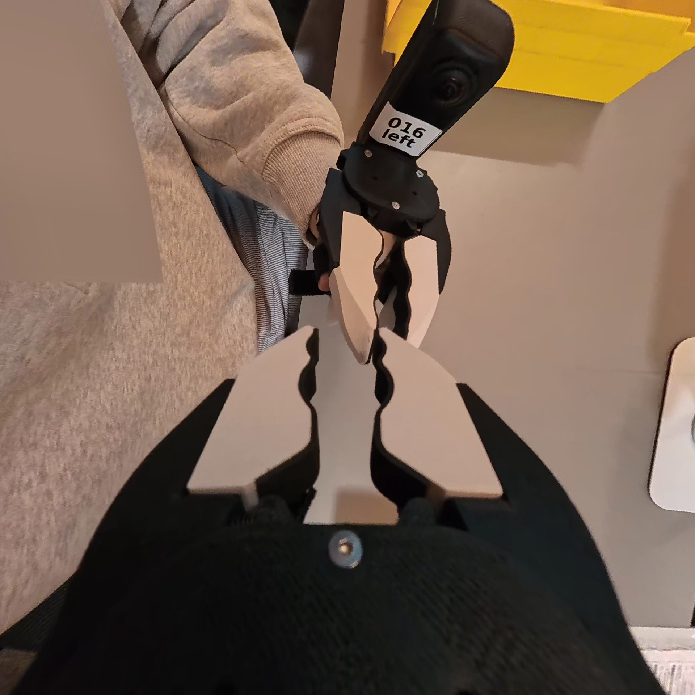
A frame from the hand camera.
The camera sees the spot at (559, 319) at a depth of 14.5 inches.
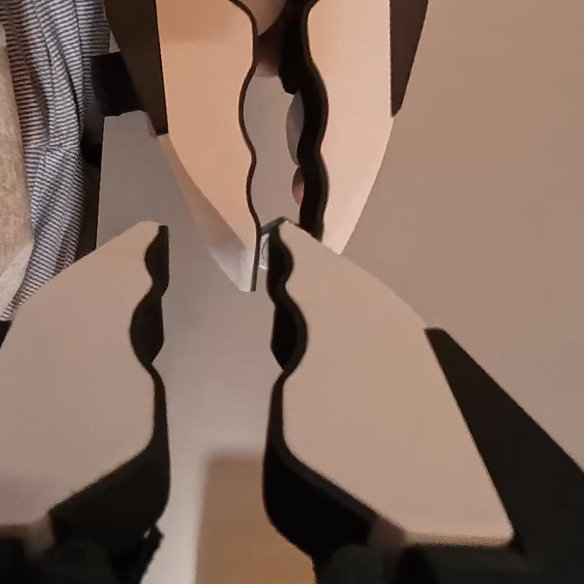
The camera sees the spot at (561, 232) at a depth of 14.0 inches.
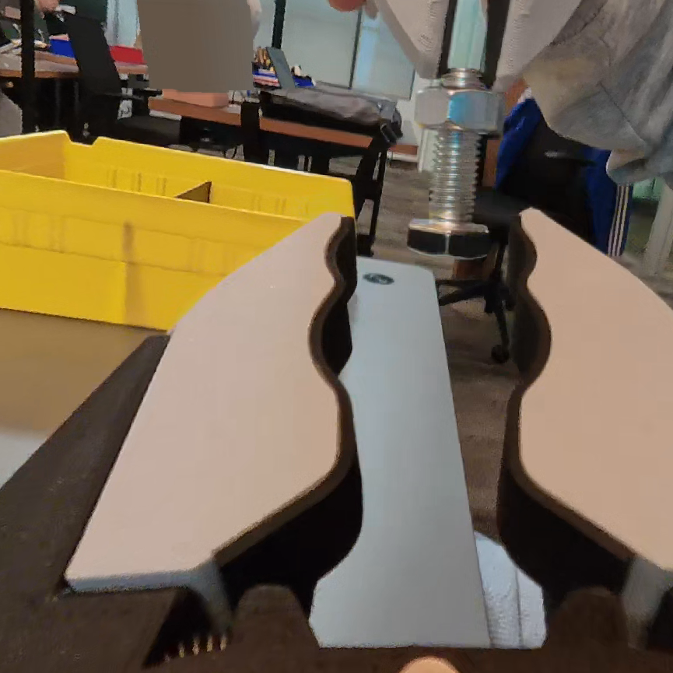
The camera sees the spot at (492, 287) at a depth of 98.5 inches.
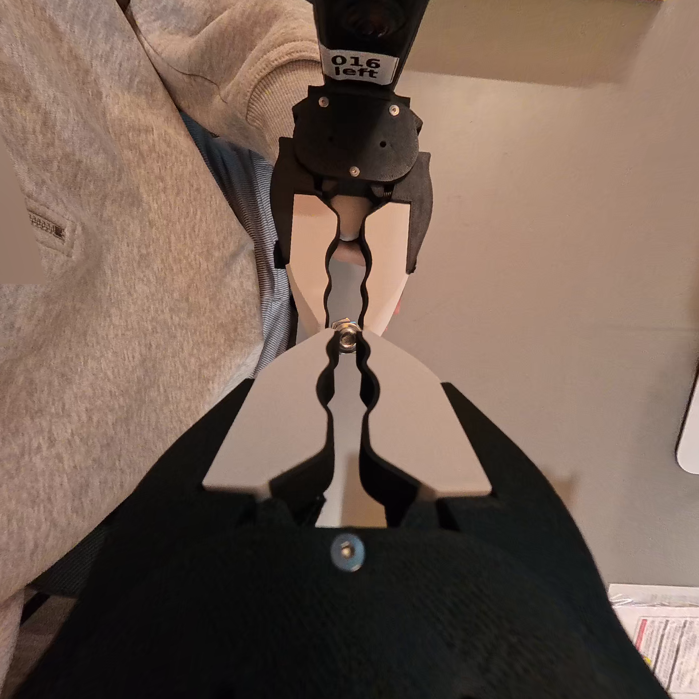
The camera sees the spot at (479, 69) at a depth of 11.8 inches.
